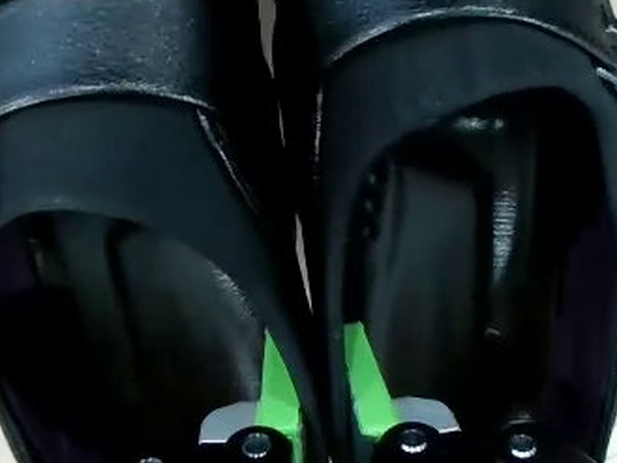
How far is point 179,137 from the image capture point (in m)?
0.106

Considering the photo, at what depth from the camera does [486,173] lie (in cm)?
13.9

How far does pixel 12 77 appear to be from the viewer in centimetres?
10.6

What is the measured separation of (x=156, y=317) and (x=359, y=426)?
0.055 meters

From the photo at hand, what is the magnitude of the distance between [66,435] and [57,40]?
0.082 meters

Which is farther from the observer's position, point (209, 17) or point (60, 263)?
point (60, 263)

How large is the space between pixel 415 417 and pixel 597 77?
0.066m

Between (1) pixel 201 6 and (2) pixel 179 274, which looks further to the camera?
(2) pixel 179 274

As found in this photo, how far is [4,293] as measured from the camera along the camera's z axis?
0.126 metres

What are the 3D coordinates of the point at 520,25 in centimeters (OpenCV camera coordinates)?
(3.6, -3.4, 10.7)

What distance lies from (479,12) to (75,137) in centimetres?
6.9

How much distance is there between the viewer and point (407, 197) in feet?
0.467

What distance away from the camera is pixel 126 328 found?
146mm

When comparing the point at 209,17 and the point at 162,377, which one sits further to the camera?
the point at 162,377

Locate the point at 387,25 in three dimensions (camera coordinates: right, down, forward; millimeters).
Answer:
(13, -35, 110)

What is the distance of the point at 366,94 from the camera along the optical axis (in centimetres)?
11.0

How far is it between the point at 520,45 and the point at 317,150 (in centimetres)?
3.9

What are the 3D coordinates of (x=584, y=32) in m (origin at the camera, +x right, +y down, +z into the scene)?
(0.048, -0.034, 0.109)

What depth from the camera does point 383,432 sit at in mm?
110

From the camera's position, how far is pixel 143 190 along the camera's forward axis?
103 millimetres

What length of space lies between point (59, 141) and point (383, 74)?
5.4 centimetres
